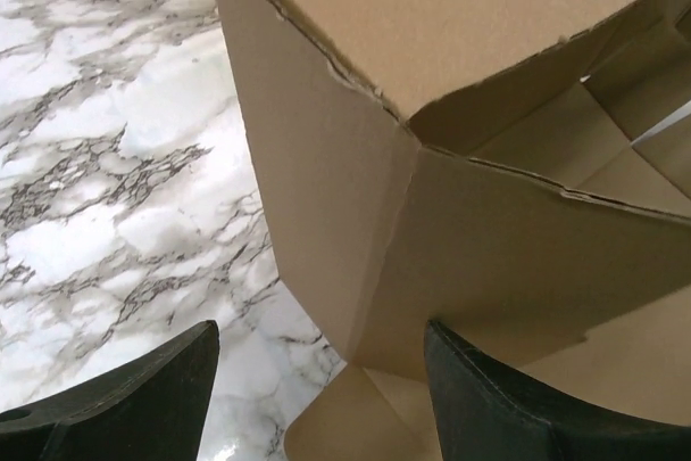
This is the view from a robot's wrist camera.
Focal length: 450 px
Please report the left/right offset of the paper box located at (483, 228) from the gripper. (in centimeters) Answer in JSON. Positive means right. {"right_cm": 3.6}
